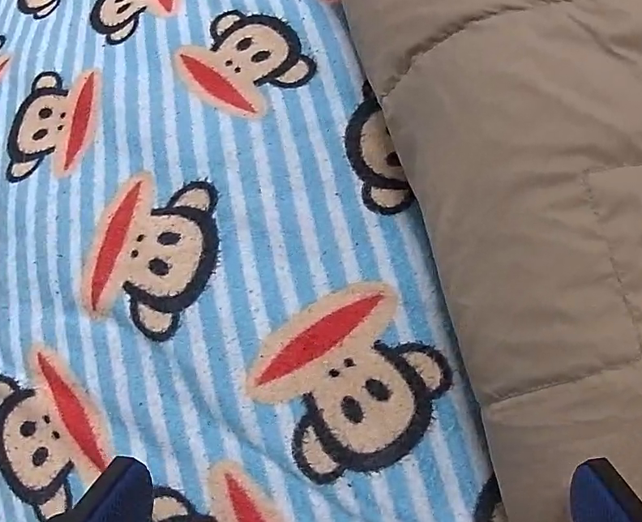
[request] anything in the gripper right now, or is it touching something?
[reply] The gripper isn't holding anything that I can see, and I can't tell whether its fingertips are touching the fabric below.
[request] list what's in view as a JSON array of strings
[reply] ["blue and white striped blanket with monkey faces", "tan quilted fabric item", "two dark blue gripper fingertips"]
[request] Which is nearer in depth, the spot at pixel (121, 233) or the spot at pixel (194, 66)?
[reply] It looks like the spot at pixel (121, 233) is nearer.
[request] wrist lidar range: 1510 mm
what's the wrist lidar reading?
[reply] 1510 mm
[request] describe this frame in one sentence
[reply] A fuzzy blue and white striped blanket printed with red-mouthed monkey faces lies next to a tan quilted fabric item, with two dark gripper fingertips at the bottom edge.
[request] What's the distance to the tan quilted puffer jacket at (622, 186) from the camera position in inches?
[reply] It's roughly 5.4 inches from the lens.
